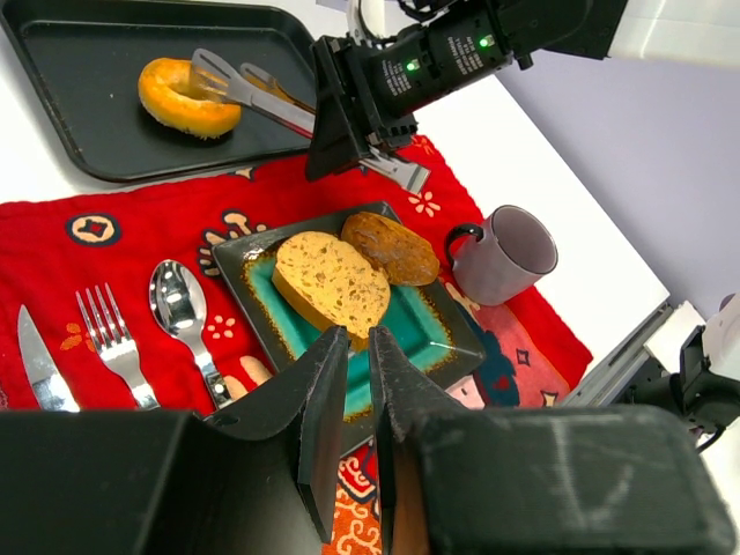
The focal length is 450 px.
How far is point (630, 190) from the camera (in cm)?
75.8
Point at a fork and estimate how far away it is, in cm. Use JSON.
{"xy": [117, 349], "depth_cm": 32.7}
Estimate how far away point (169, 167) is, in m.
0.425
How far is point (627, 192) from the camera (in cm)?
76.2
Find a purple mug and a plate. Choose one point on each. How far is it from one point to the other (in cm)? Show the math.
Purple mug: at (510, 251), depth: about 51.0 cm
Plate: at (428, 324), depth: about 46.2 cm
Offset across the image: about 12.6 cm
Depth offset = 51.0 - 46.2 = 4.8 cm
Straight-line distance = sqrt(offset across the image^2 + depth offset^2) = sqrt(12.6^2 + 4.8^2) = 13.5 cm
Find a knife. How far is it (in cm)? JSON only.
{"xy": [52, 393], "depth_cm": 29.7}
